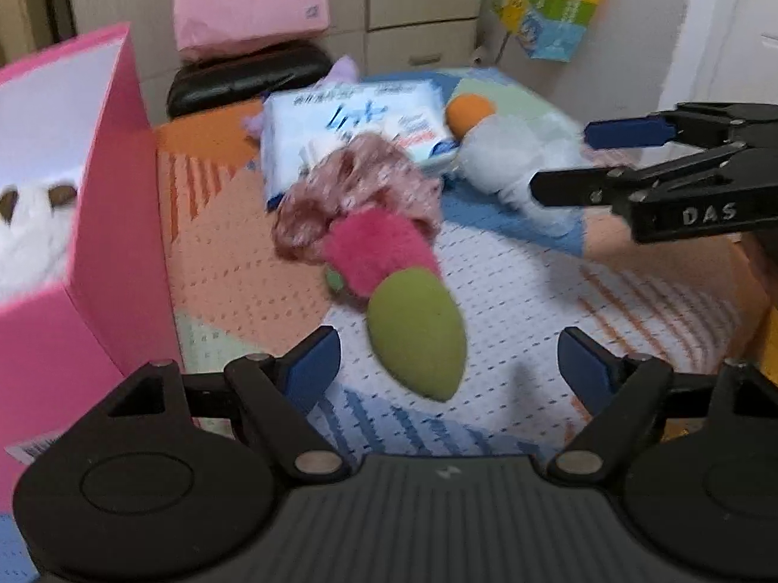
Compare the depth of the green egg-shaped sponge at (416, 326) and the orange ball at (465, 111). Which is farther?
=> The orange ball.
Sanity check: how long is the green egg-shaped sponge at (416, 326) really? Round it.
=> Approx. 6 cm.
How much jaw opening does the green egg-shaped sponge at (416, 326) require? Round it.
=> Approx. 4 cm.
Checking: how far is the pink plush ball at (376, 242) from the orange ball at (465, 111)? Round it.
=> Approx. 16 cm.
